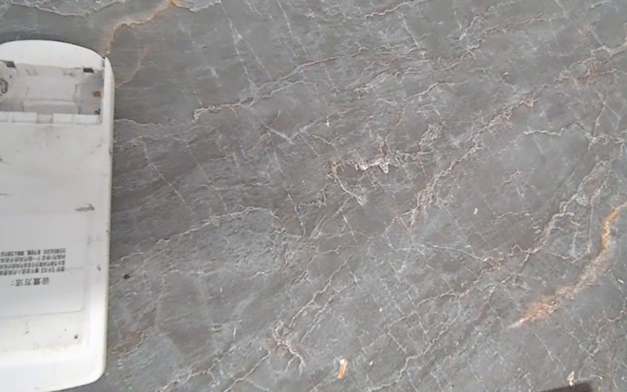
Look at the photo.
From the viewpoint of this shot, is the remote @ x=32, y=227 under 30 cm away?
yes

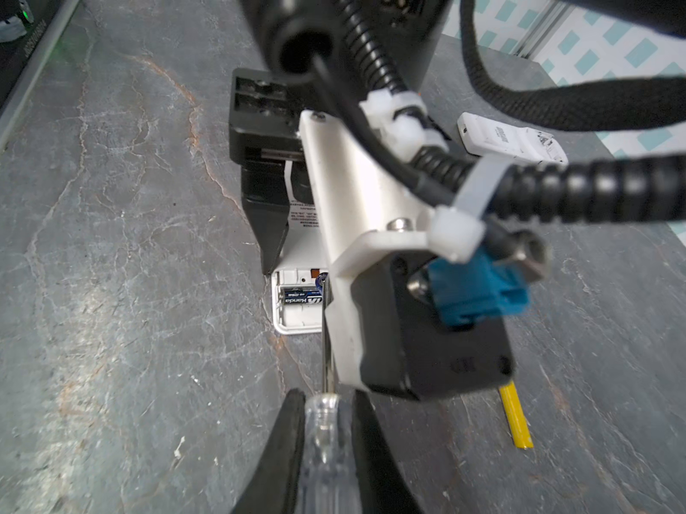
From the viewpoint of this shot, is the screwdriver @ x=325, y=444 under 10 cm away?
yes

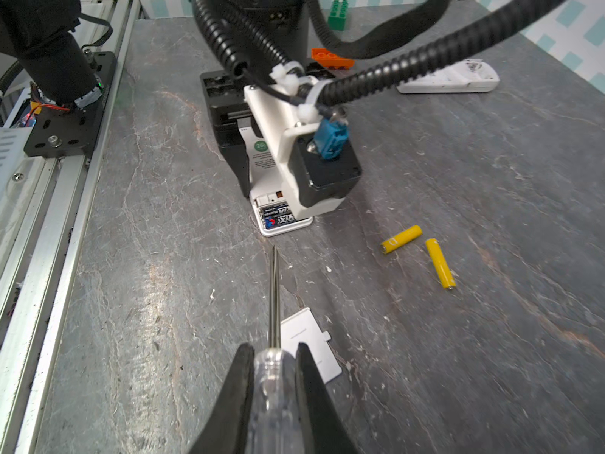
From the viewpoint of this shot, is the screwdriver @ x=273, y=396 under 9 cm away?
yes

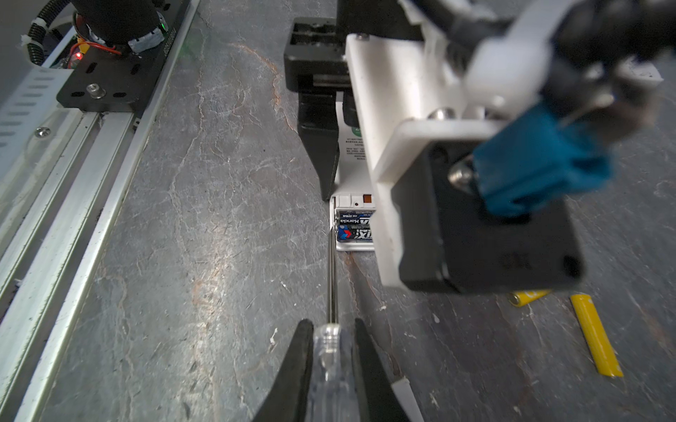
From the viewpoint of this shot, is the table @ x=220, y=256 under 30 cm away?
yes

